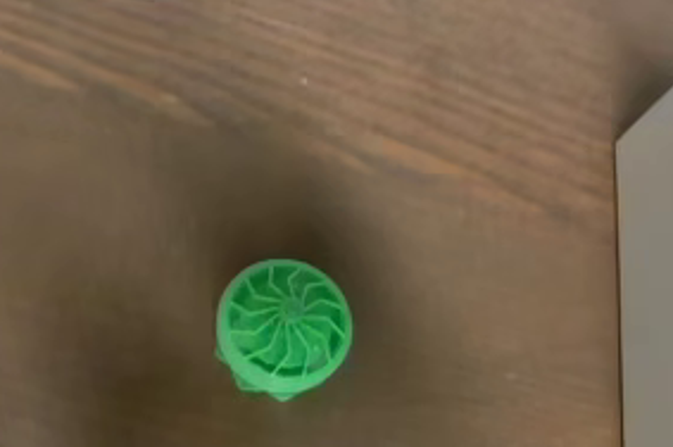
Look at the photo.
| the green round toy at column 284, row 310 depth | 11.4 in |
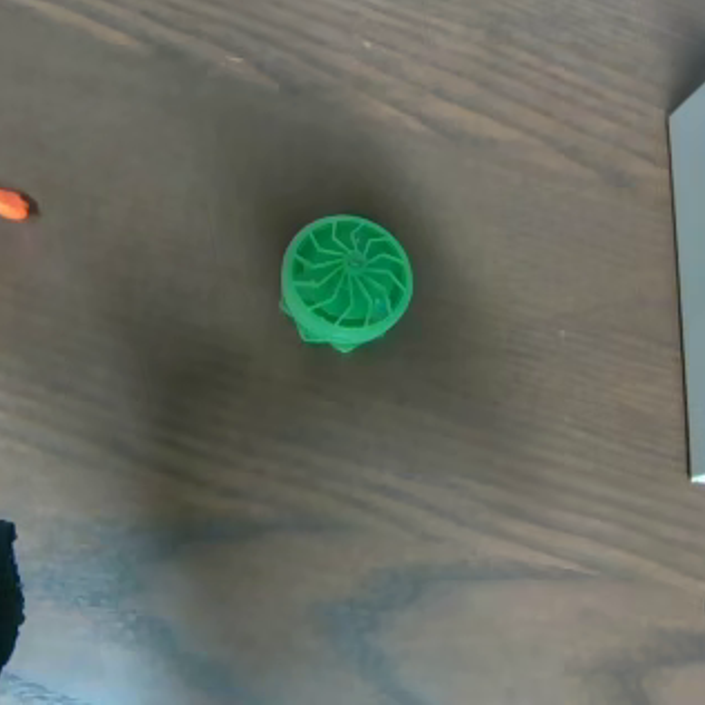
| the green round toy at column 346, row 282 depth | 11.0 in |
